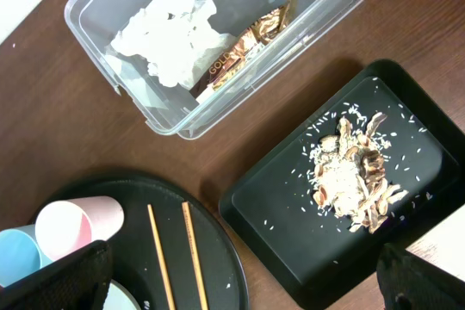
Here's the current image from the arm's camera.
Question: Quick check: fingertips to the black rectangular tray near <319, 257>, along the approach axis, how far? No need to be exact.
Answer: 0.21 m in the pointing direction.

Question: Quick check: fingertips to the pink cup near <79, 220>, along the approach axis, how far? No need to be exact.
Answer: 0.21 m in the pointing direction.

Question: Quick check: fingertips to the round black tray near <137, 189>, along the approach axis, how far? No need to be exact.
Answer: 0.27 m in the pointing direction.

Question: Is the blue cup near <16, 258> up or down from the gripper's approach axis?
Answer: It's down.

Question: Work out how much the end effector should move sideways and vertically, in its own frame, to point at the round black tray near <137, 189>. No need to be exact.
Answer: Move 0.15 m left and 0.14 m down.

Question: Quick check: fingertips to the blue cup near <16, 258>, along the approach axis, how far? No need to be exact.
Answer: 0.20 m in the pointing direction.

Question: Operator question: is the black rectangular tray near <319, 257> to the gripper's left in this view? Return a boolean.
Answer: false

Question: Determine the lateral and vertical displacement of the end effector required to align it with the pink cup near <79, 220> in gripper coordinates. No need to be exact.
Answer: You'd move 0.21 m left and 0.15 m down.

